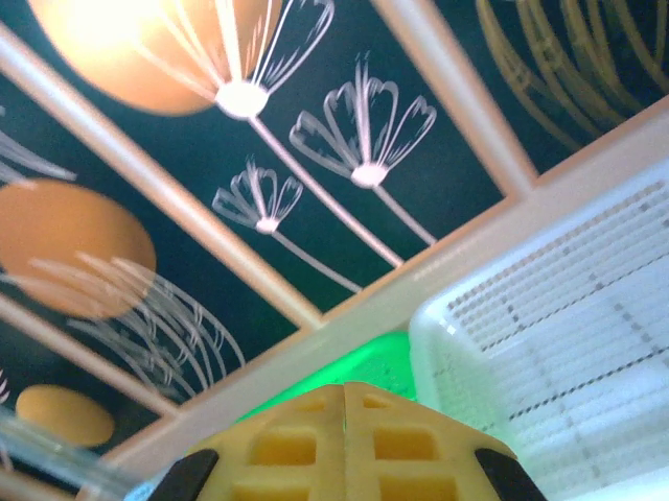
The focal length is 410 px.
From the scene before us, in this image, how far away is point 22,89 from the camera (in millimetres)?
459

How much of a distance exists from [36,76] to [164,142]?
14.7 cm

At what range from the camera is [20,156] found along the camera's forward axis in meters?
0.501

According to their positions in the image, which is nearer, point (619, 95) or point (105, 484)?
point (619, 95)

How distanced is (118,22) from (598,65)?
1.659 ft

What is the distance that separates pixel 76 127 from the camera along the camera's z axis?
18.95 inches

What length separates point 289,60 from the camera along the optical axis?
43.9 centimetres

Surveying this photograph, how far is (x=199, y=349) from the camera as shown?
0.671 metres

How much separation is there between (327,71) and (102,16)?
236 millimetres

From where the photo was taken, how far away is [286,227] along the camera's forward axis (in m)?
0.547

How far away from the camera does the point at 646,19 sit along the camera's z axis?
1.354 ft

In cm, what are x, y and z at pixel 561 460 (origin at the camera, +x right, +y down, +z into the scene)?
(20.8, 18.9, 37.4)

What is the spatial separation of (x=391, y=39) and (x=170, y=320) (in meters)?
0.501

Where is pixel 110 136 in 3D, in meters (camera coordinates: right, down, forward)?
(-0.266, -0.141, 0.486)

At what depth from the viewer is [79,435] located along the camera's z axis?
0.804 meters

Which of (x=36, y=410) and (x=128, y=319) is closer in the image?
(x=128, y=319)

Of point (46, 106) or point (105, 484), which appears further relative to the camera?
point (105, 484)
